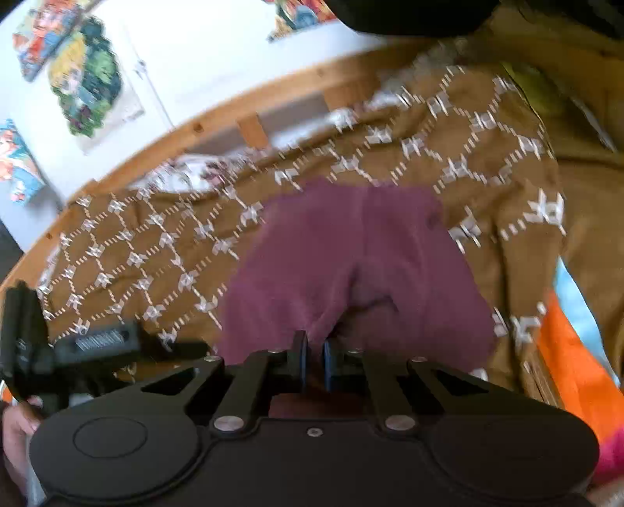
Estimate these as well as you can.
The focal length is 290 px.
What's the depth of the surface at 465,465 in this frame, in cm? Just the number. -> 4.0
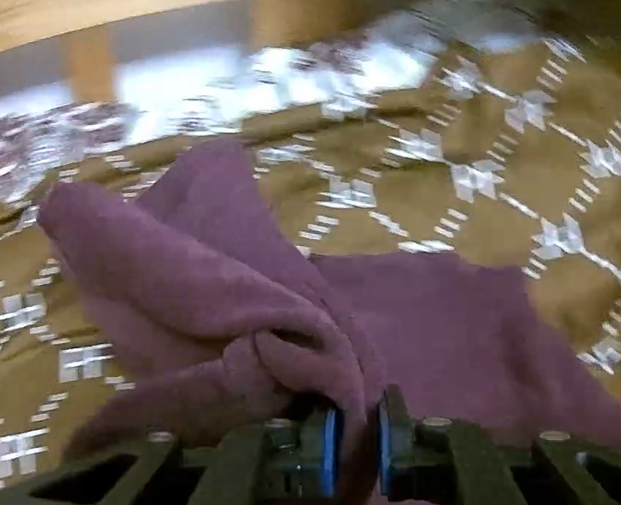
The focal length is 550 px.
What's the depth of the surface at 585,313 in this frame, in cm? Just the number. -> 31.7
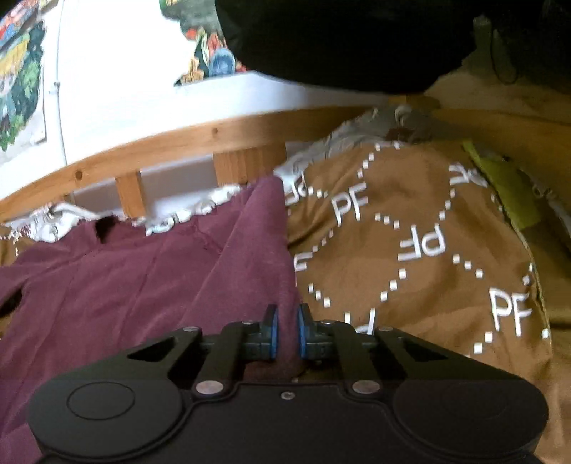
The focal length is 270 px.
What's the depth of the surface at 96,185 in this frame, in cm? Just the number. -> 40.0
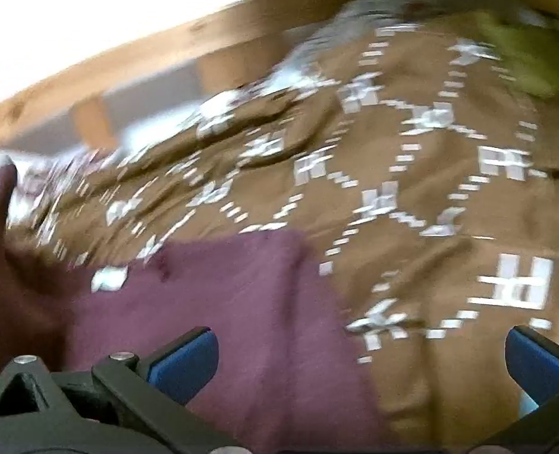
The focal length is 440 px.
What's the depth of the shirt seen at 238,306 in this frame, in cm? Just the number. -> 30.1
